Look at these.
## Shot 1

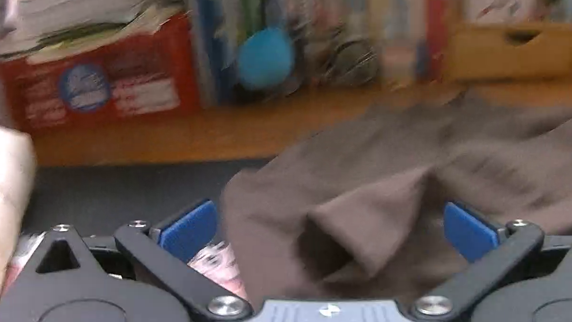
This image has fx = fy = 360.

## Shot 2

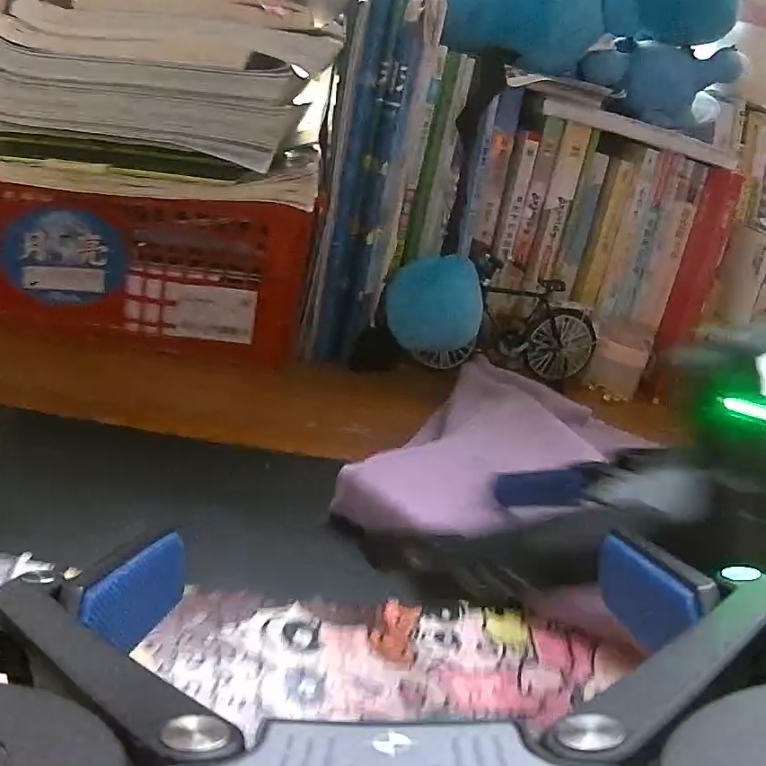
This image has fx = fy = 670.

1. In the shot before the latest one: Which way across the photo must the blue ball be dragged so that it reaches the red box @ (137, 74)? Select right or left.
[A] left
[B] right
[A] left
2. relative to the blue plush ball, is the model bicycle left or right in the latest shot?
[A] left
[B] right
[B] right
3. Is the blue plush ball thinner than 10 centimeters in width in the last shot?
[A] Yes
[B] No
[A] Yes
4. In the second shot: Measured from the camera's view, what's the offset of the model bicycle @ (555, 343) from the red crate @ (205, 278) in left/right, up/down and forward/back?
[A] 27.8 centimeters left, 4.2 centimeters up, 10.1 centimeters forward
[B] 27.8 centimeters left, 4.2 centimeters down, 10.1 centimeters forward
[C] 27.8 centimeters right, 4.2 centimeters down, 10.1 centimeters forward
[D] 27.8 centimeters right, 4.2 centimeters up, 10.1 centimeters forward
[C] 27.8 centimeters right, 4.2 centimeters down, 10.1 centimeters forward
